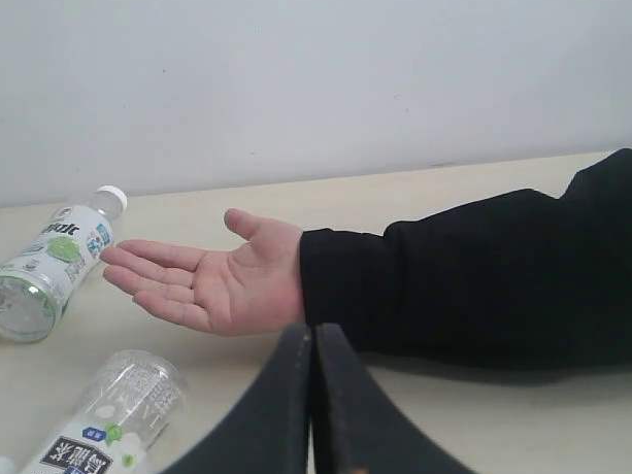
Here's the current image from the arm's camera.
The 3D distance between pixel [481, 394] and pixel [421, 345] comes to 66 millimetres.
Pixel [63, 272] appears at a camera distance of 412 millimetres.
The camera depth at pixel [481, 394] is 347 millimetres.
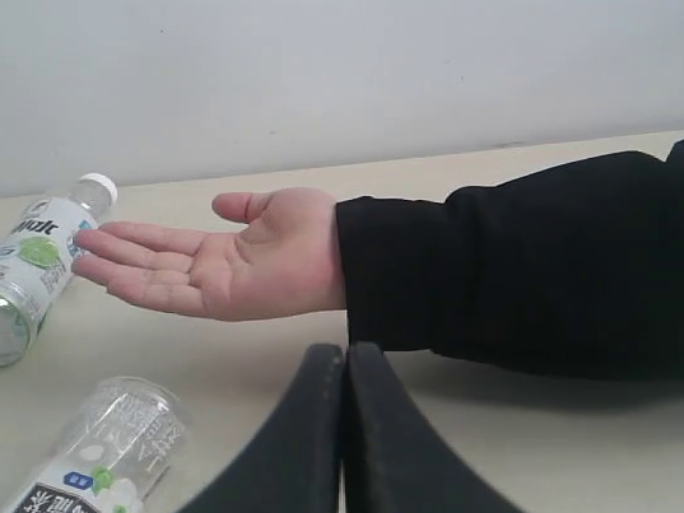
The 3D distance between pixel [398, 387] and pixel [648, 82] comes to 645 millimetres.
Pixel [57, 508] appears at a camera distance of 273 millimetres.
The camera depth at pixel [255, 80] is 634 millimetres.
